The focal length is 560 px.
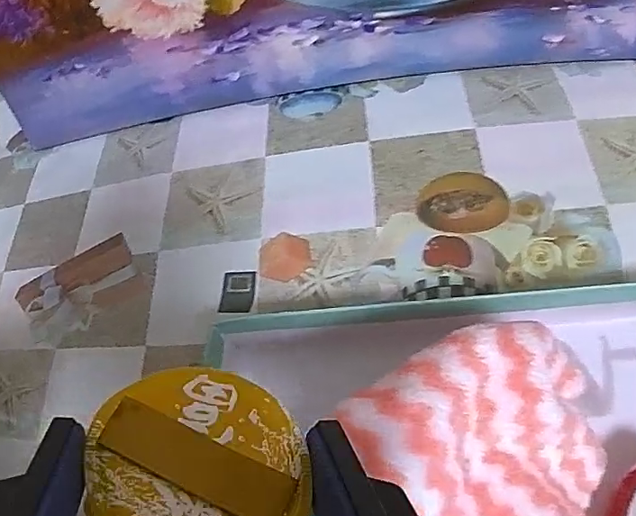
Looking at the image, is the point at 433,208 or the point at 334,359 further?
the point at 433,208

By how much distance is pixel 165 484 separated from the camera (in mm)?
106

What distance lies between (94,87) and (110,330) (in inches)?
7.26

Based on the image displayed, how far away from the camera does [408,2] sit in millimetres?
316

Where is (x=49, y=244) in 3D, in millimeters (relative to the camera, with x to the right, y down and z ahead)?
(-188, -11, 358)

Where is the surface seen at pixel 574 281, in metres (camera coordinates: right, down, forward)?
(0.133, 0.010, 0.263)

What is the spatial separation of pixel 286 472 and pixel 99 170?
32.8cm

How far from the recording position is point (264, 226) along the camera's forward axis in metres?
0.322

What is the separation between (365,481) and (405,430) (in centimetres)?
6.3

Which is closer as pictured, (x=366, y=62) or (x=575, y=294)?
(x=575, y=294)

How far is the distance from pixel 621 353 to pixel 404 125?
0.599ft

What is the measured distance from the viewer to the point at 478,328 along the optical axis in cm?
18.8

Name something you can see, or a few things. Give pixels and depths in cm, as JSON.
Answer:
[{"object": "yellow round lid", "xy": [195, 488], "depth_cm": 10.6}, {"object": "coral striped towel", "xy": [476, 450], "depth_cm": 17.6}]

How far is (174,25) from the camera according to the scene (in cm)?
33.4

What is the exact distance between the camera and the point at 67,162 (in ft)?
1.298

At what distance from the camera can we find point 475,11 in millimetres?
315

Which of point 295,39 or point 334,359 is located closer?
point 334,359

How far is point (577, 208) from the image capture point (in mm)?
281
